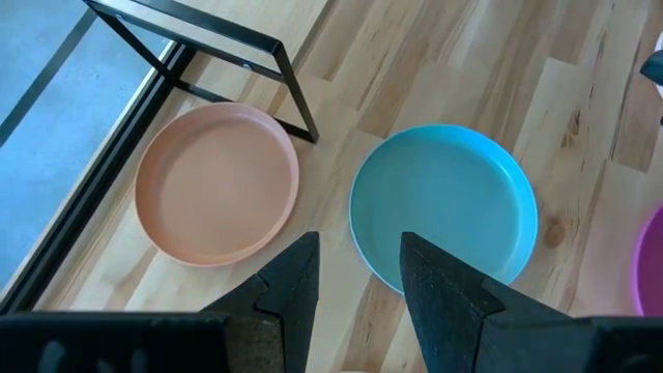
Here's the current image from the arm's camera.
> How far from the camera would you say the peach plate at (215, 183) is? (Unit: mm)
386 mm
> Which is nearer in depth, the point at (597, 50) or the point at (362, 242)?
the point at (362, 242)
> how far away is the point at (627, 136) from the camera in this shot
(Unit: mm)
363 mm
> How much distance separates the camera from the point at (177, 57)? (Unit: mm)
418 mm
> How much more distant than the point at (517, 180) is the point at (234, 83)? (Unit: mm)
74 mm
